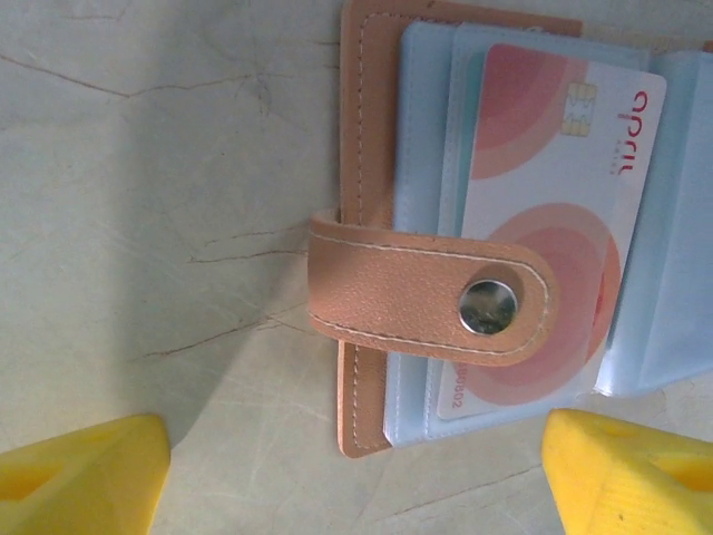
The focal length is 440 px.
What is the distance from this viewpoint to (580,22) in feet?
0.34

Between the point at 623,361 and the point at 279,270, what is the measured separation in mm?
105

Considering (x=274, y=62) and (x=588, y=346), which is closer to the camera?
(x=274, y=62)

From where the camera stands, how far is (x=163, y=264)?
0.08 metres

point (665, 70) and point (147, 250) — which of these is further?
point (665, 70)

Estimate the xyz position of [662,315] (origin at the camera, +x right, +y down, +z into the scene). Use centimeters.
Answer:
(9.3, 1.4, 12.9)

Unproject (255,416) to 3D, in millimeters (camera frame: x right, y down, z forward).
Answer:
(-22, 34, 100)

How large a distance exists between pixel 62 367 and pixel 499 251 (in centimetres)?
8.3

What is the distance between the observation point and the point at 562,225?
0.343 feet

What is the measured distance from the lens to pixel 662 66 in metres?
0.11

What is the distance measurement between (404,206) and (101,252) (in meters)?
0.06

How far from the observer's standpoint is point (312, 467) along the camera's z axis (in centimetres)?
11.0

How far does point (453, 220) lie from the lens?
0.308ft

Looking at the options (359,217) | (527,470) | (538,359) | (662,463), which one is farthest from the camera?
(527,470)

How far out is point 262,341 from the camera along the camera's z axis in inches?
3.79

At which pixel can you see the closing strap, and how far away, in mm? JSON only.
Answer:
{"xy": [390, 289], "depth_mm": 76}

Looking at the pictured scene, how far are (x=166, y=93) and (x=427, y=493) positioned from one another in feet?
0.40

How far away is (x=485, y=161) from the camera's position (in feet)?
0.30
